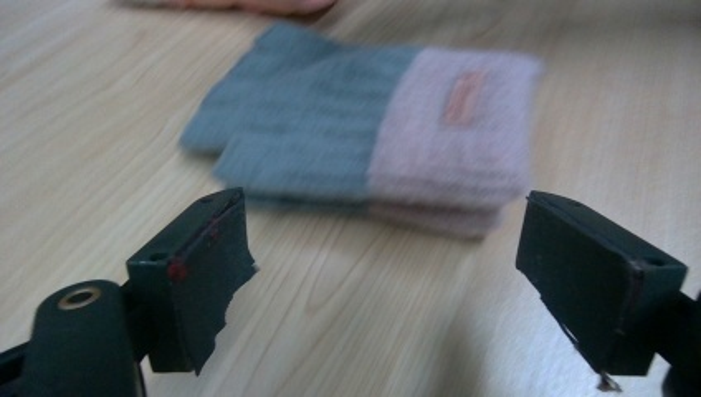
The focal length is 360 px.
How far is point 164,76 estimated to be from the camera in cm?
22.6

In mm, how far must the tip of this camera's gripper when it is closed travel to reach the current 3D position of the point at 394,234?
35

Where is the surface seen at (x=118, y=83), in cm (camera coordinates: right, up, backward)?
(-14.8, 7.4, -22.7)

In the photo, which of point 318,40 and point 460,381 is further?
point 318,40

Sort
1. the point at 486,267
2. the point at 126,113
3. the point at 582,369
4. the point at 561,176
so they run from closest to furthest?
the point at 582,369, the point at 486,267, the point at 561,176, the point at 126,113

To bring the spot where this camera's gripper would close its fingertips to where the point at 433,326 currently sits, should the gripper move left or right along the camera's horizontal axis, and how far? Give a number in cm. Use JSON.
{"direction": "right", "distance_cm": 1.9}

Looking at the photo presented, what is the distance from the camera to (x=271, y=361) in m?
0.123

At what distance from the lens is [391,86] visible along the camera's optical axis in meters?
0.176

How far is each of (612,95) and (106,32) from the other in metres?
0.335

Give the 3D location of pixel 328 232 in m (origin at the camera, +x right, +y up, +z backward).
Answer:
(-0.009, -0.014, -0.150)

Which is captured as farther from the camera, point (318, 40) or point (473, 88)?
point (318, 40)

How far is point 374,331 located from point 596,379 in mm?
70

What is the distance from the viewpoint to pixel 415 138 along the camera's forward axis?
14.9cm

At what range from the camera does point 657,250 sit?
6.7 cm

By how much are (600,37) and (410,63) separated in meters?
0.122

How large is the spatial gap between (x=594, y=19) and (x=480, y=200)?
0.575ft

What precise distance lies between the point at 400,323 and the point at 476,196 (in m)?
0.053

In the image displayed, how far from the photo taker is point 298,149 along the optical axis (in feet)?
0.532

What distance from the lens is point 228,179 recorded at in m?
0.161

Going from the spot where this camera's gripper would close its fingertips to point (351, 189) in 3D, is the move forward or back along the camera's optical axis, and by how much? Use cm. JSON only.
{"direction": "forward", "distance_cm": 3.1}

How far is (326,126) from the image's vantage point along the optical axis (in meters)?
0.167

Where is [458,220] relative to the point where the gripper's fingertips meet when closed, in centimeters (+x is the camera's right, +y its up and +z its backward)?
(3.2, -0.1, -2.4)

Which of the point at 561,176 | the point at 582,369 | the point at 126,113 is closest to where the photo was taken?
the point at 582,369

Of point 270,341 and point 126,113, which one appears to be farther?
point 126,113

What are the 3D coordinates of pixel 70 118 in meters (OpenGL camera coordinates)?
(-0.166, 0.048, -0.211)

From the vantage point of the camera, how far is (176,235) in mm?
74

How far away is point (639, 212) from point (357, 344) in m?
0.122
